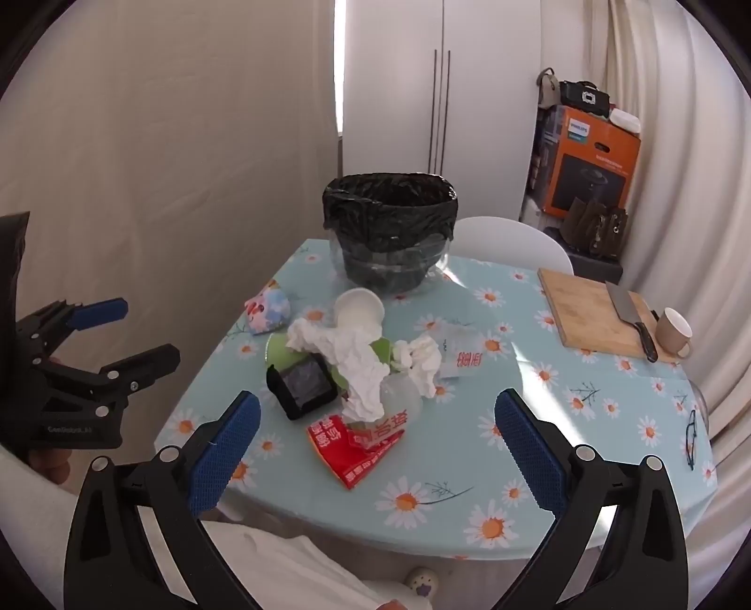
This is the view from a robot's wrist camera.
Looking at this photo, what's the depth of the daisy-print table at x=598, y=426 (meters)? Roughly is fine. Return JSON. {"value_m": 0.31}
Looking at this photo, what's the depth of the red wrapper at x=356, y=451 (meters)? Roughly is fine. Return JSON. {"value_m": 0.30}
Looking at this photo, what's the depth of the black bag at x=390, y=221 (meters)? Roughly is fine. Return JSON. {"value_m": 0.41}
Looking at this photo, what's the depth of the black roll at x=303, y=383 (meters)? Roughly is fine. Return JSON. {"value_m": 0.33}
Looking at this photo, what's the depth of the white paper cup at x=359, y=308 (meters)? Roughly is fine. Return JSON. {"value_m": 0.39}
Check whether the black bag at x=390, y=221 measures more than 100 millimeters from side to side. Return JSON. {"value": true}
